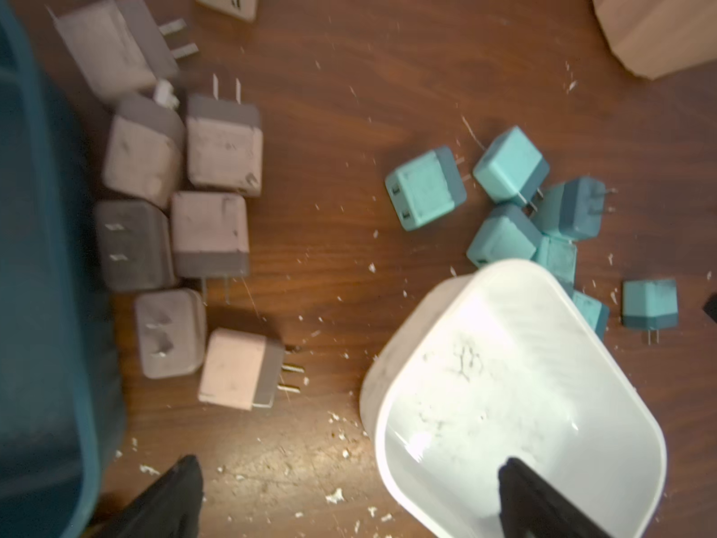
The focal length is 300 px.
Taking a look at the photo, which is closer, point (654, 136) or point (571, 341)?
point (571, 341)

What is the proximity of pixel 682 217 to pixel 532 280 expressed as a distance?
0.290 m

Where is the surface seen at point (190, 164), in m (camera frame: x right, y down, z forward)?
(-0.093, -0.054, 0.164)

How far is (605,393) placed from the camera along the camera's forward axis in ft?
0.803

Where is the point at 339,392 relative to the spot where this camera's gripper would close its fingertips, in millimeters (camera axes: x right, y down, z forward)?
(-11, 33, 130)

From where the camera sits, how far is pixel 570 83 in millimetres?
294

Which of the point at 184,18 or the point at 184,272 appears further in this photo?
the point at 184,18

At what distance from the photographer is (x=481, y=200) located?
0.263 metres

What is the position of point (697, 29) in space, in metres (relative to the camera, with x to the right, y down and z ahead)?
(0.264, -0.176, 0.256)

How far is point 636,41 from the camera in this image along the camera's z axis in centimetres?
28.6

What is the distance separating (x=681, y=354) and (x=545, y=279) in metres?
0.296

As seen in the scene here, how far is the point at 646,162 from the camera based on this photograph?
0.334 m

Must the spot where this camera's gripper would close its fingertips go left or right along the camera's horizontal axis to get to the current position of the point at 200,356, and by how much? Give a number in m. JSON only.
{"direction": "left", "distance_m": 0.080}

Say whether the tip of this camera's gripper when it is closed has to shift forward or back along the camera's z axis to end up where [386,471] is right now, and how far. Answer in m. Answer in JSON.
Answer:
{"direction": "forward", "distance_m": 0.072}

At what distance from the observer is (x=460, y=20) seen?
0.252 metres

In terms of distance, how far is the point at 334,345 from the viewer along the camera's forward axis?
22.1 centimetres

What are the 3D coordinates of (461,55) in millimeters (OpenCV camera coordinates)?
(82, -160, 253)

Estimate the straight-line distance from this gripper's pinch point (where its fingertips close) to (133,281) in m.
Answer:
0.125

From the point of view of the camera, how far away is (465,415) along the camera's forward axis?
0.855 feet

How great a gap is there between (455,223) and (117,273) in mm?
230

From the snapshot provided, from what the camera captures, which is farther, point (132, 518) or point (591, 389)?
point (591, 389)

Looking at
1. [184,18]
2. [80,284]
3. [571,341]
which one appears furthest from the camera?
[571,341]

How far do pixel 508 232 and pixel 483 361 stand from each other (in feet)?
0.344

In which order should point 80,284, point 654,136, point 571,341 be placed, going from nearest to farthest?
point 80,284, point 571,341, point 654,136

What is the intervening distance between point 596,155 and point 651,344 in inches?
7.82

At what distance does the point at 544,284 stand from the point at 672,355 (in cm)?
27.8

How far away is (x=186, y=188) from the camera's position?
177mm
